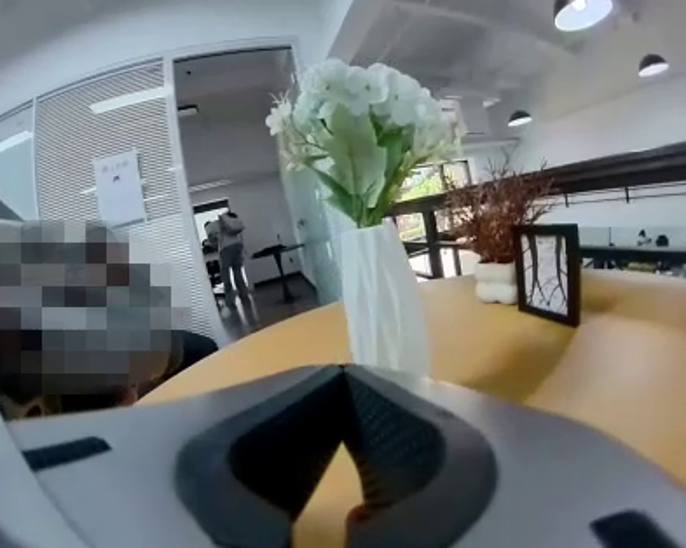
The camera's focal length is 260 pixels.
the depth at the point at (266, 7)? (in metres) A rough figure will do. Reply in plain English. Roughly 1.3 m.
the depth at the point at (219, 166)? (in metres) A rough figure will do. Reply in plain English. Roughly 3.8 m.
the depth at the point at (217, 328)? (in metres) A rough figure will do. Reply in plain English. Roughly 1.6 m.
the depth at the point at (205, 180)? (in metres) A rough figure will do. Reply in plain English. Roughly 3.7 m.
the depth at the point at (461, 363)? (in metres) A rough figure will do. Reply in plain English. Roughly 0.3 m.
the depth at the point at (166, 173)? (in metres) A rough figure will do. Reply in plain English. Roughly 1.4 m.
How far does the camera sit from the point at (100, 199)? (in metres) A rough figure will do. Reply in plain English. About 1.3 m from the camera.
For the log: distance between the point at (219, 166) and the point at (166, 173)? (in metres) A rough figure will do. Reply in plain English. That's roughly 2.8 m.
